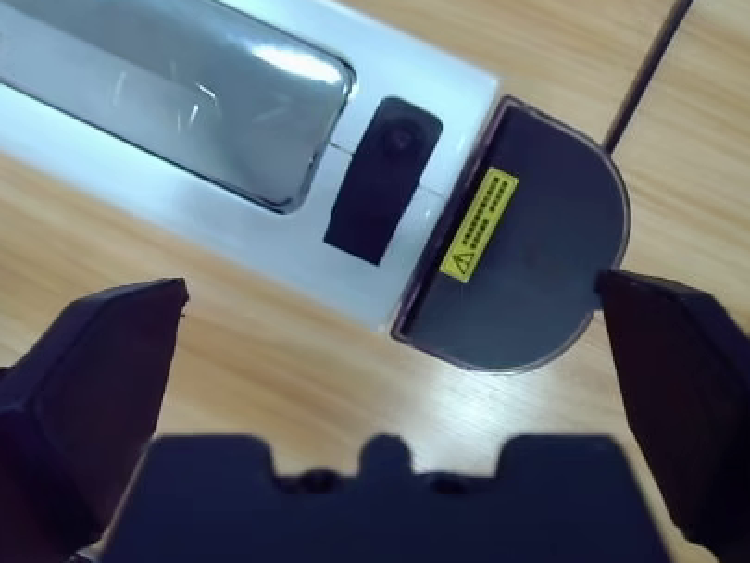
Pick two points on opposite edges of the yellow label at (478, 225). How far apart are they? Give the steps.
Real size ~ 4.4 cm
Edges: (453, 276), (504, 173)
Apparent size = sqrt((504 - 453)**2 + (276 - 173)**2) = 115 px
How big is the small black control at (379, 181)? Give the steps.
Real size ~ 4.7 cm
Edges: (348, 250), (414, 108)
Apparent size = sqrt((414 - 348)**2 + (250 - 108)**2) = 157 px
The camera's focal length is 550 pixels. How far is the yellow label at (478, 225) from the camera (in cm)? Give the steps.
Depth = focal length * real size / apparent size = 550 * 4.4 / 115 = 21.0 cm
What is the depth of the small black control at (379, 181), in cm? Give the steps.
Depth = focal length * real size / apparent size = 550 * 4.7 / 157 = 16.5 cm
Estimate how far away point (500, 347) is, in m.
0.22
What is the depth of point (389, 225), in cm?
16.7
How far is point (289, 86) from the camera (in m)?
0.16
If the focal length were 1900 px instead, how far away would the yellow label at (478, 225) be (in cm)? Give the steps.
Depth = focal length * real size / apparent size = 1900 * 4.4 / 115 = 72.7 cm
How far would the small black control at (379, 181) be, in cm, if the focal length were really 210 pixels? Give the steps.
Depth = focal length * real size / apparent size = 210 * 4.7 / 157 = 6.3 cm
